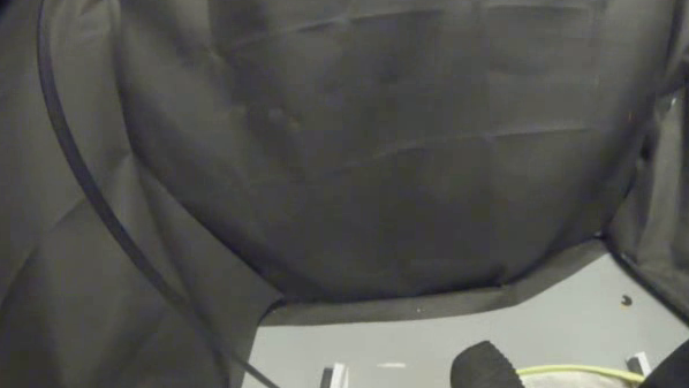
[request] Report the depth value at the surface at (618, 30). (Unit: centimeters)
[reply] 51.0
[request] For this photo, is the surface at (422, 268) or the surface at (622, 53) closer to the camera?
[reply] surface at (622, 53)
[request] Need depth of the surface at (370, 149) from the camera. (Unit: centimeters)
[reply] 73.5
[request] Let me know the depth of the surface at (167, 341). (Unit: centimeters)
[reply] 72.0
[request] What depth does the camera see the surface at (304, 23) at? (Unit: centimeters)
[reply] 65.5
